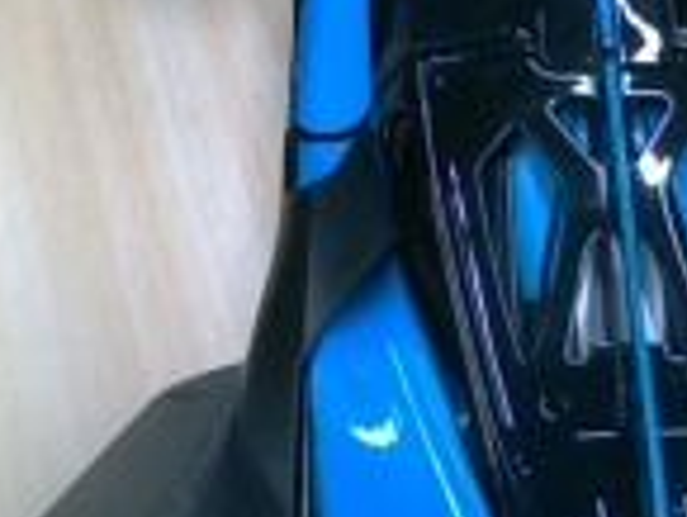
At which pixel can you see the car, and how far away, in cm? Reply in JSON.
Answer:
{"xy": [618, 225], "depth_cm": 7.8}

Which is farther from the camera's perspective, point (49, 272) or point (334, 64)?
point (49, 272)

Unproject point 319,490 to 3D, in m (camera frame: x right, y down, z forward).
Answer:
(-0.002, 0.017, 0.077)

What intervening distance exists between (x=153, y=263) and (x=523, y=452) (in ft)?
0.23

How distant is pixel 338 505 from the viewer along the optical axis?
0.08m

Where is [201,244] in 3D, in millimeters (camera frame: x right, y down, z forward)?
(-17, -1, 133)

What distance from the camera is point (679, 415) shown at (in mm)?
73

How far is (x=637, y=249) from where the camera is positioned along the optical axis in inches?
3.05

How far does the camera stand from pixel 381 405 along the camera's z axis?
0.08m

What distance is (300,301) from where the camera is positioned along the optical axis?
0.09m

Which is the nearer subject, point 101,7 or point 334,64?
point 334,64

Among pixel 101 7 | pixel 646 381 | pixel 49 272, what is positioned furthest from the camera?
pixel 101 7

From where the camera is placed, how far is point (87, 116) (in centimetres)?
14.5

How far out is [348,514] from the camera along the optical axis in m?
0.08

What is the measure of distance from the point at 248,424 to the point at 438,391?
0.051ft

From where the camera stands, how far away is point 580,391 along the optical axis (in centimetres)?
7.5
